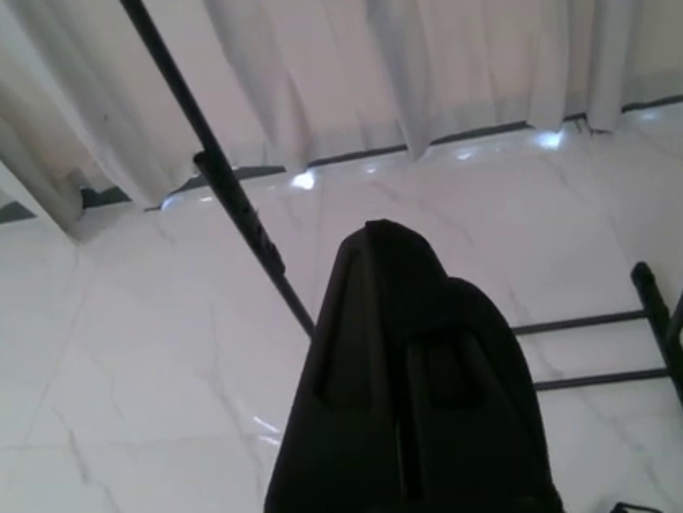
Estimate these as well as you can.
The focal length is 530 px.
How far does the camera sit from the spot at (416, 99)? Maybe 154.6 cm.
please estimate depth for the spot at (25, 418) 145.2 cm from the camera.
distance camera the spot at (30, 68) I'd estimate 139.0 cm.
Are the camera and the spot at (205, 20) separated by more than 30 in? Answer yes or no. Yes
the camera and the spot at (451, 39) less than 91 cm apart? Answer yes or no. No
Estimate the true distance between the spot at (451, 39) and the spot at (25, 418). Looks like 159.0 cm.
